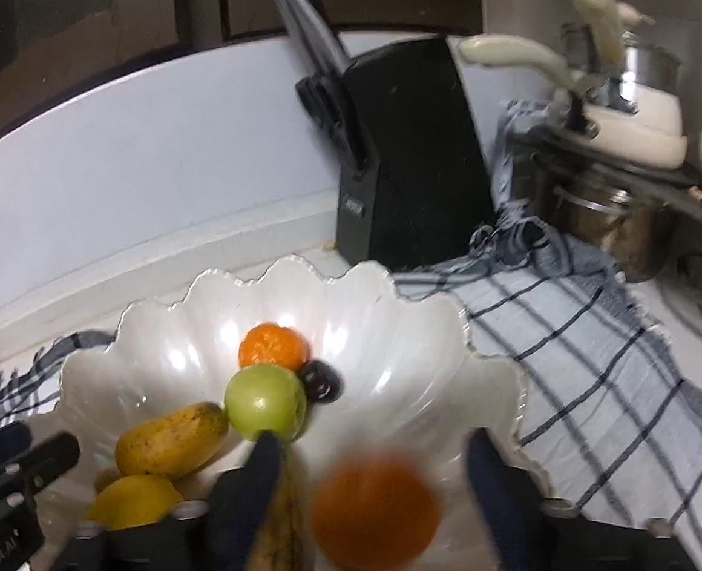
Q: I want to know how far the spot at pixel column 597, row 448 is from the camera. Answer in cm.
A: about 18.4cm
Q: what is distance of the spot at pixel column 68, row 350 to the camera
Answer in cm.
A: about 30.4cm
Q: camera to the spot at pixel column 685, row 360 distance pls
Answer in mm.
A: about 234mm
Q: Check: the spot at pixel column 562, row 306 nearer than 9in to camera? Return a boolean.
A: false
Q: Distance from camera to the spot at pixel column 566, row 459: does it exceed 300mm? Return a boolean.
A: false
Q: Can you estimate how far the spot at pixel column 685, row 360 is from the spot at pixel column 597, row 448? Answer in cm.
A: about 16.2cm
